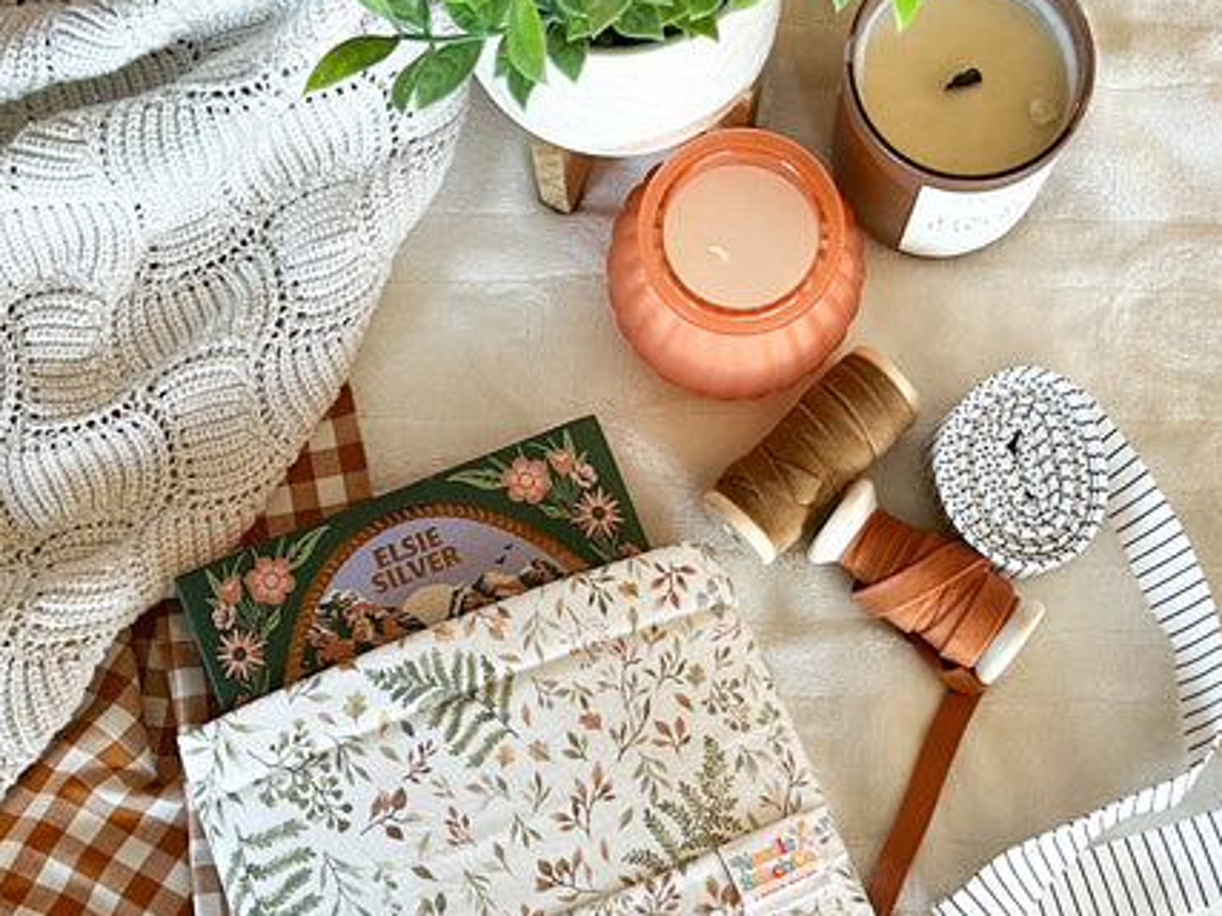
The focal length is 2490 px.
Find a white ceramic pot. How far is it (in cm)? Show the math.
Pixel: (645, 87)
Endpoints: (519, 124), (771, 50)
Apparent span = √((771 − 519)² + (124 − 50)²) = 263 px
Physical span ≈ 7.6 cm
Distance = focal length × physical span ÷ apparent span = 2490 × 7.6 ÷ 263 = 72.0 cm
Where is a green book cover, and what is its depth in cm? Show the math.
Pixel: (410, 562)
Endpoints: (198, 636), (622, 482)
Apparent span = √((622 − 198)² + (636 − 482)²) = 451 px
Physical span ≈ 14.0 cm
Distance = focal length × physical span ÷ apparent span = 2490 × 14.0 ÷ 451 = 77.3 cm
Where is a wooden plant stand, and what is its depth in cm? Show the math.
Pixel: (579, 167)
Endpoints: (536, 181), (759, 95)
Apparent span = √((759 − 536)² + (181 − 95)²) = 239 px
Physical span ≈ 7.6 cm
Distance = focal length × physical span ÷ apparent span = 2490 × 7.6 ÷ 239 = 79.2 cm
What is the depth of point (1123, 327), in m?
0.808
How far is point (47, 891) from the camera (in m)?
0.763
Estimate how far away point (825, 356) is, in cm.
78.2
